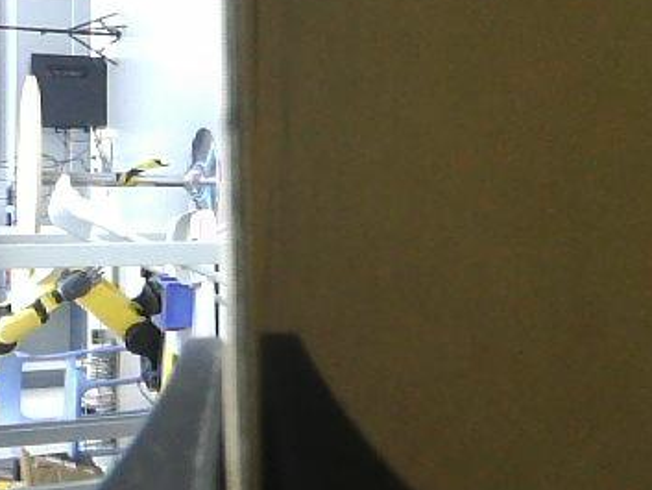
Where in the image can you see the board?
[538,135]

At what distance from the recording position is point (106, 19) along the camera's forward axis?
547.9cm

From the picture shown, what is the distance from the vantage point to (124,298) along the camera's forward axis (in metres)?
3.538

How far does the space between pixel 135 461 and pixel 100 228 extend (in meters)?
2.218

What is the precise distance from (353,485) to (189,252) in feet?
6.063

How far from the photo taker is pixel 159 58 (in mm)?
4421

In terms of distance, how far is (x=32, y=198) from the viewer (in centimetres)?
314.0

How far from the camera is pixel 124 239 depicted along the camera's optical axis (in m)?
2.172

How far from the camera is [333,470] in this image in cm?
8.6

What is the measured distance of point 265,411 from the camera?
0.326 feet

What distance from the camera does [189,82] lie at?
3988 millimetres

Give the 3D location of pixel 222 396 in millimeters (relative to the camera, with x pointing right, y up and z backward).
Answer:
(-11, -16, -101)

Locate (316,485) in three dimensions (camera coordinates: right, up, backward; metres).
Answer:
(-0.001, -0.021, -0.083)
